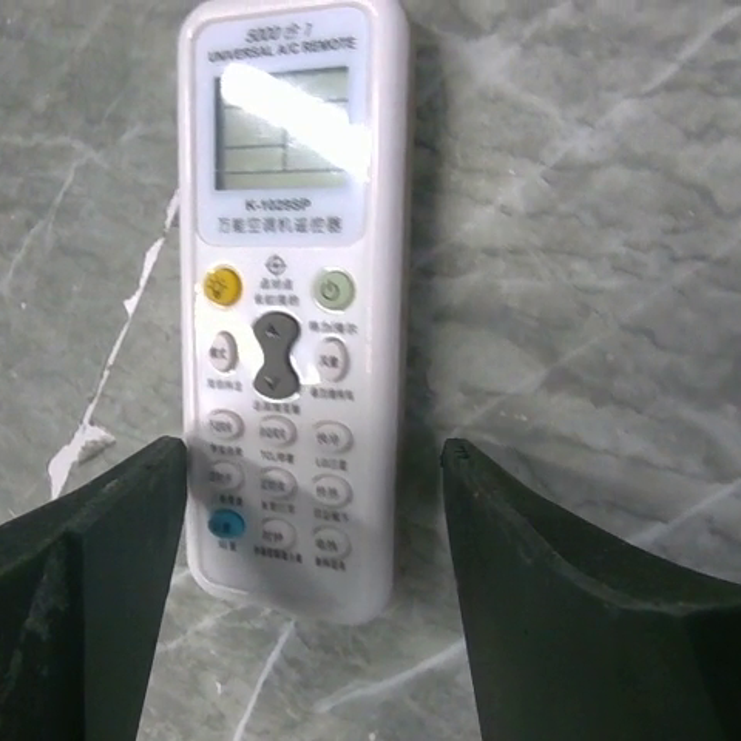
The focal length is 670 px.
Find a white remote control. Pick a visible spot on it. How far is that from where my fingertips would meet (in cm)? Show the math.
Where the fingertips would meet: pixel (310, 451), depth: about 14.9 cm
White remote control: pixel (294, 65), depth: about 13.1 cm
Forward = object depth - fingertip depth = 13.1 - 14.9 = -1.8 cm
Right of the fingertips: about -0.3 cm
Down from the fingertips: about -7.8 cm
Straight-line distance = sqrt(forward^2 + right^2 + down^2) = sqrt((-1.8)^2 + (-0.3)^2 + (-7.8)^2) = 8.0 cm
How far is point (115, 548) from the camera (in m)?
0.10
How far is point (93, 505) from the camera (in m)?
0.10
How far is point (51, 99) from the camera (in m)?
0.18
